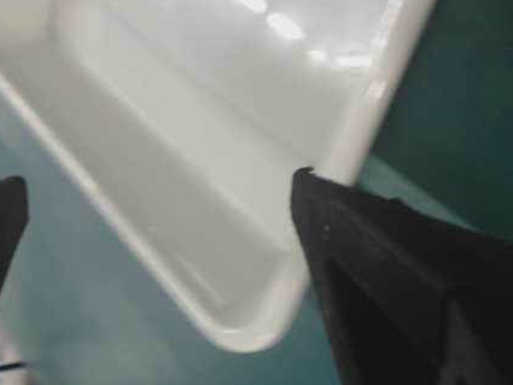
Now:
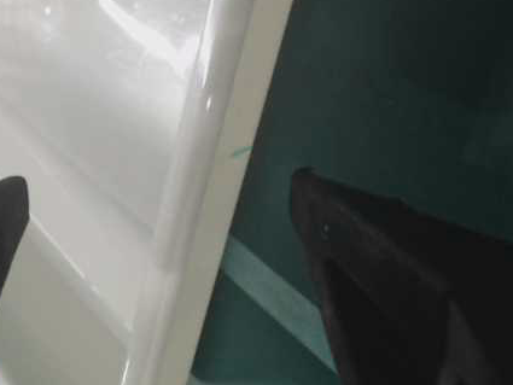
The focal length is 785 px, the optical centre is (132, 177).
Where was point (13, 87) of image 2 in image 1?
[151, 28]
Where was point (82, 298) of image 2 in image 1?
[212, 205]
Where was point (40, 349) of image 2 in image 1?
[183, 242]
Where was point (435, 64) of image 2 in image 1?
out of view
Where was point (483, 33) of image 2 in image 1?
out of view
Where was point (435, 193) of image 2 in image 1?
out of view
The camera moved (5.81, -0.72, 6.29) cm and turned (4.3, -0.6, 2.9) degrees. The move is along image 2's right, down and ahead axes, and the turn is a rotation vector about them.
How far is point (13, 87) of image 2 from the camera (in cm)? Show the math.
Same point in image 1: (151, 28)
Lens distortion: small
With the camera's turn undone = (151, 28) rotated by (-4.3, 0.6, -2.9) degrees = (153, 87)
Parallax in x = 153 - 13 = 140 px
Pixels from centre = 153 - 132 = 21 px
Depth = (focal length * move right - pixels from centre * move ahead) / parallax = (785 * 5.81 - 21 * 6.29) / 140 = (4560.85 - 132.09) / 140 = 4428.76 / 140 = 31.6 cm
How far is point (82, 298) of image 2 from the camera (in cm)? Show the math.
Same point in image 1: (212, 205)
Lens distortion: small
With the camera's turn undone = (212, 205) rotated by (-4.3, 0.6, -2.9) degrees = (224, 260)
Parallax in x = 224 - 82 = 142 px
Pixels from centre = 224 - 132 = 92 px
Depth = (focal length * move right - pixels from centre * move ahead) / parallax = (785 * 5.81 - 92 * 6.29) / 142 = (4560.85 - 578.68) / 142 = 3982.17 / 142 = 28.0 cm
